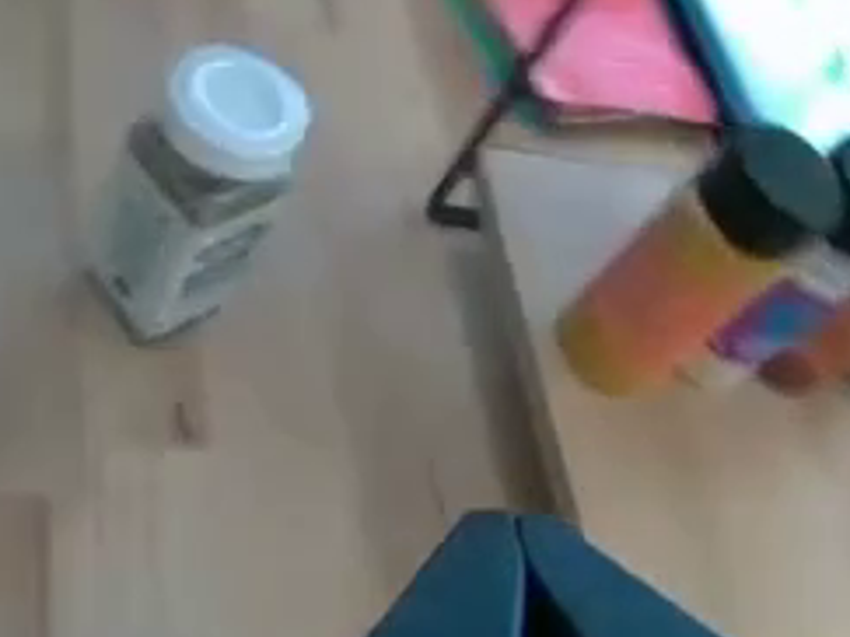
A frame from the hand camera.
> Let's figure out how wide the pale lid at pixel column 236, row 117 is. (in metres) Leave out the unit.
0.042
> Measure the pale lid at pixel column 236, row 117 to the black lid at pixel column 764, row 183, straight line. (in metres) Leave out the unit.
0.167
